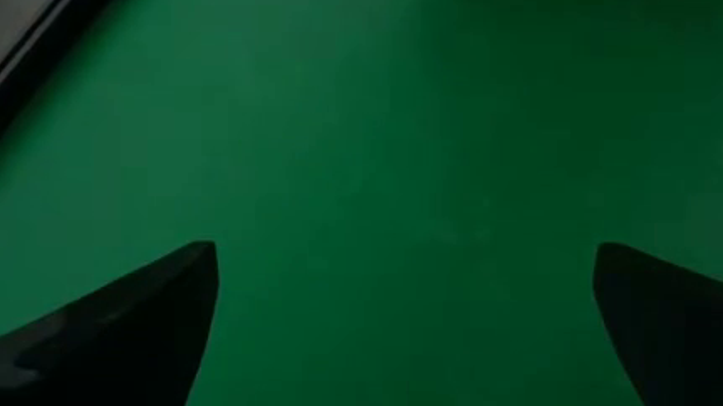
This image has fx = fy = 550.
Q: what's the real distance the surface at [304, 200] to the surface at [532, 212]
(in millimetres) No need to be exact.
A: Roughly 87 millimeters
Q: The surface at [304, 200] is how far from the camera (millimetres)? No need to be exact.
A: Roughly 217 millimeters
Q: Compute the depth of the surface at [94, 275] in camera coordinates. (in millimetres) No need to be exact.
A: Roughly 239 millimeters
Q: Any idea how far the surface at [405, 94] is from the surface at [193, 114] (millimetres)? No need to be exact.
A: Roughly 104 millimeters
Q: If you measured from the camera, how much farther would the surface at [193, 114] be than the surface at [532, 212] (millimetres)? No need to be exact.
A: Roughly 72 millimeters
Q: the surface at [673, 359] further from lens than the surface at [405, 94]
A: No
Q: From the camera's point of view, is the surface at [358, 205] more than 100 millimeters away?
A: Yes
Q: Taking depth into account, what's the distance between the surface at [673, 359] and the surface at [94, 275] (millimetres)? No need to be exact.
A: Roughly 226 millimeters
